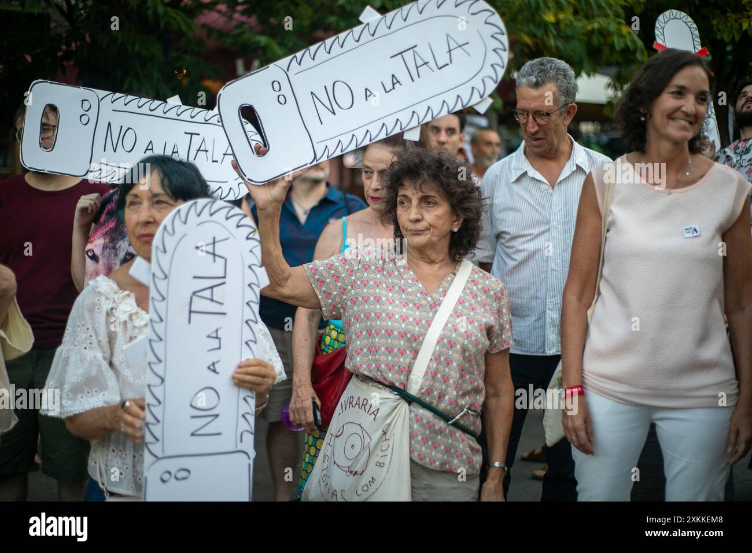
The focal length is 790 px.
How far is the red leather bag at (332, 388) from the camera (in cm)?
327.5
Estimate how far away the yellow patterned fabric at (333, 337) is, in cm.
342.8
